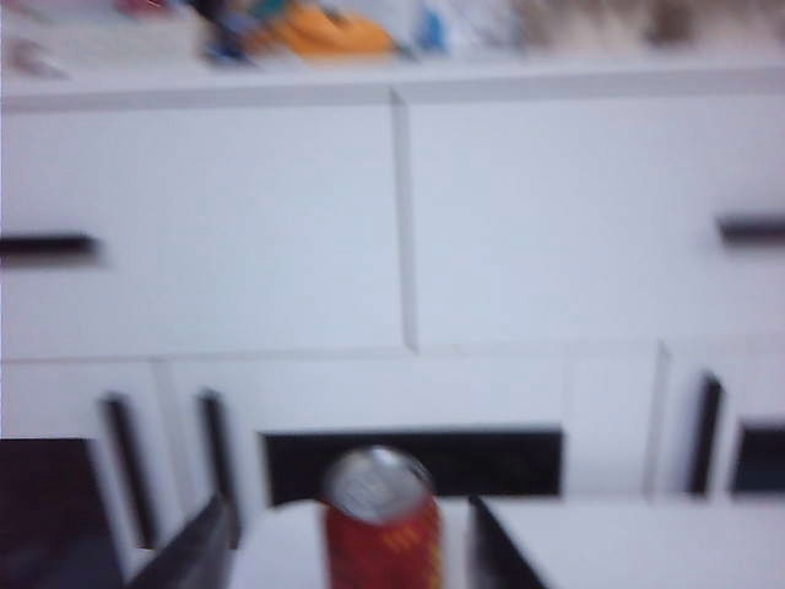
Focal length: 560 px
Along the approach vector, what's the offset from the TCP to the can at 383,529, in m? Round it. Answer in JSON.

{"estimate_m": 0.11}

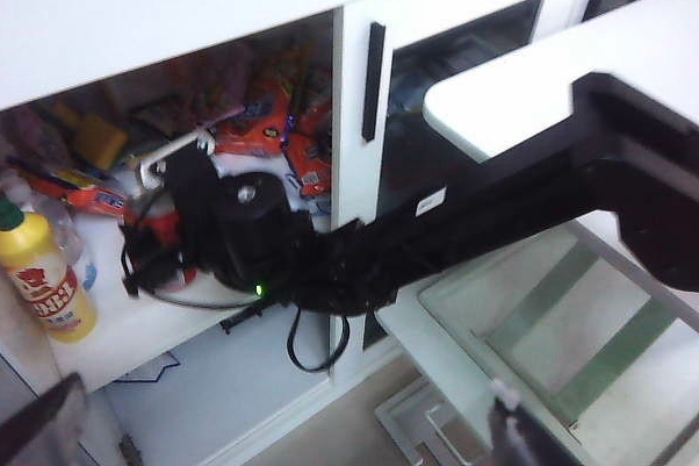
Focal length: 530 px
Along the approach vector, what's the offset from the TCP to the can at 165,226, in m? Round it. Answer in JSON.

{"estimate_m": 0.35}

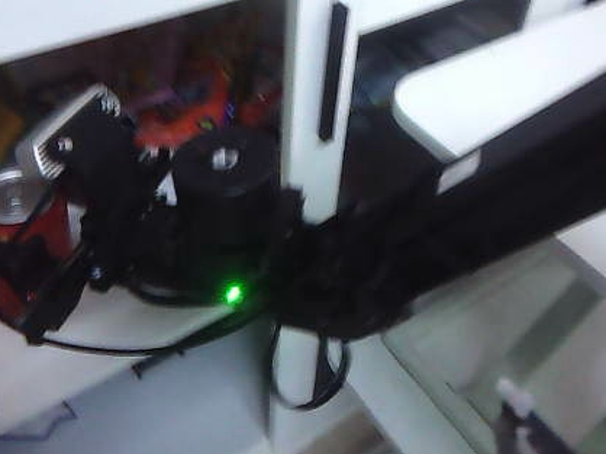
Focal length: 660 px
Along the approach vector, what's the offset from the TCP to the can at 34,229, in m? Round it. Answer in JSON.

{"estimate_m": 0.28}

